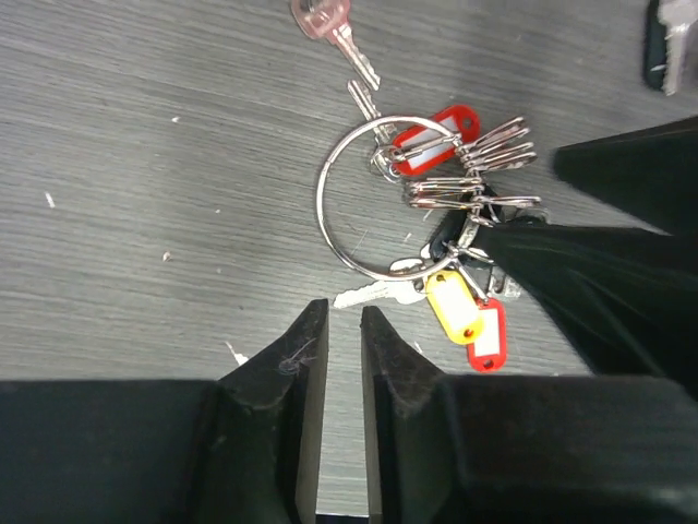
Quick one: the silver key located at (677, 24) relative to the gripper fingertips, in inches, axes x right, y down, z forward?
(6.6, -5.4, 2.5)

